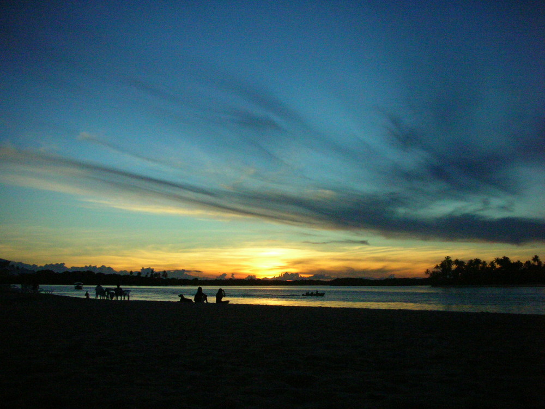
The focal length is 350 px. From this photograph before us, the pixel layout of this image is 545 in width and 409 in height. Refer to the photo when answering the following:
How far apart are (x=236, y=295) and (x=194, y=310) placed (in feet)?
169

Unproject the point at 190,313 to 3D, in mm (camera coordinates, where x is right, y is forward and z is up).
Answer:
(-4396, 18984, -5827)

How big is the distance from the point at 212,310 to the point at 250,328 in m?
9.34

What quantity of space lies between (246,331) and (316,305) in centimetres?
2709

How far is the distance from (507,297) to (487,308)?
3686 centimetres

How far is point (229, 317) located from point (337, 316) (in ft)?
17.5

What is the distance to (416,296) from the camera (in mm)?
70500

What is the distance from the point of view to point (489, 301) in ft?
166

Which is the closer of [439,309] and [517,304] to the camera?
[439,309]

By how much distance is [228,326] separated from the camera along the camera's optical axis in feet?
41.9

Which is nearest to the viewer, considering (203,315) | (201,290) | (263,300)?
(203,315)

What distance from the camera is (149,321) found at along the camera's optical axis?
14.3 metres

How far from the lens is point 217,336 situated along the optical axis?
10406 millimetres

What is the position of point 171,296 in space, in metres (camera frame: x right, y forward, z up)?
(-16.53, 58.22, -15.18)

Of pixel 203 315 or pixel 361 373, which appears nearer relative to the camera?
pixel 361 373

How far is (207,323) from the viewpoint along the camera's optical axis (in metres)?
13.8

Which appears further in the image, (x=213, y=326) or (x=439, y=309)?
(x=439, y=309)

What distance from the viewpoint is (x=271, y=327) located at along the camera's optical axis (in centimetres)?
1281

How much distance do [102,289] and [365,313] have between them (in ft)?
91.2

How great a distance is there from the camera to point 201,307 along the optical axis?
77.9ft

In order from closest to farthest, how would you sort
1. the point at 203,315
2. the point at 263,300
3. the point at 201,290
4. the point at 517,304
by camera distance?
the point at 203,315
the point at 201,290
the point at 517,304
the point at 263,300

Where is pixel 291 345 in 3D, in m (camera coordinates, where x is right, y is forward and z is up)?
(0.49, 9.01, -3.58)

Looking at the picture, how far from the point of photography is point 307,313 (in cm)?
1969
